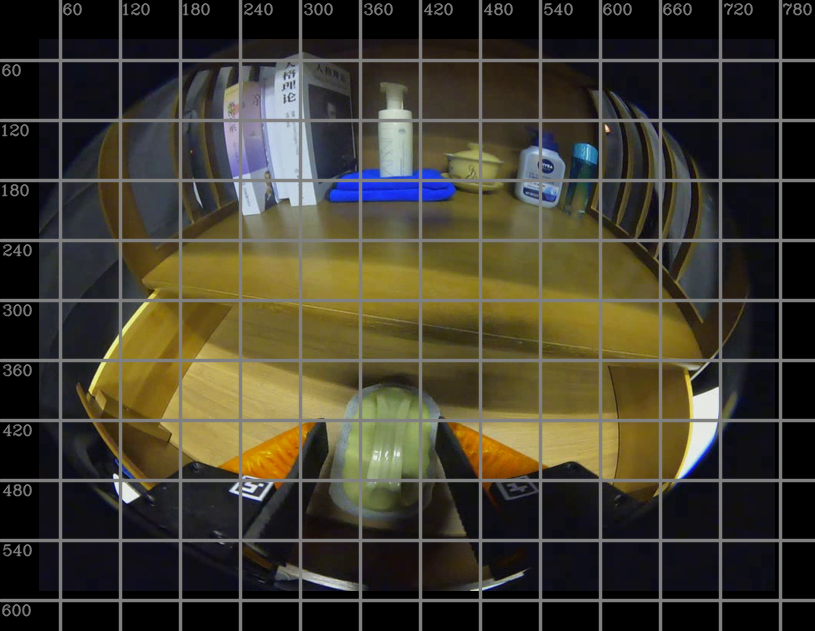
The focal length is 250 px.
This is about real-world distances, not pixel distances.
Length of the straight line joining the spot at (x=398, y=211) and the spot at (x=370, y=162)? 0.193 m
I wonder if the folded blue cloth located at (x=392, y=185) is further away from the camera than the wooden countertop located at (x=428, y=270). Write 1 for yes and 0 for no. 1
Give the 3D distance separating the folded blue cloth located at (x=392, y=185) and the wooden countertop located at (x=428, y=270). 0.170 m
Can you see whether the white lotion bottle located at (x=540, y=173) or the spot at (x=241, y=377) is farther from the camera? The white lotion bottle located at (x=540, y=173)
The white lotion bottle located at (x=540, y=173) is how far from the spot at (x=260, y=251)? 0.338 m
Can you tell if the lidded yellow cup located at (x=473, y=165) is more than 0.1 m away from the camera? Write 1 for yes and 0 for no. 1
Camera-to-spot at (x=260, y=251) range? 0.184 m
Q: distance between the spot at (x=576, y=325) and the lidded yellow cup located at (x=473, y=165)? 0.259 m
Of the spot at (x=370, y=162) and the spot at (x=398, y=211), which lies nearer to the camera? The spot at (x=398, y=211)
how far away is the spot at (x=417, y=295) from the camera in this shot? 0.142 m
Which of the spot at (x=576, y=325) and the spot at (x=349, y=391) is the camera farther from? The spot at (x=349, y=391)
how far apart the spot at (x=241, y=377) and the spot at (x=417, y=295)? 0.200 m
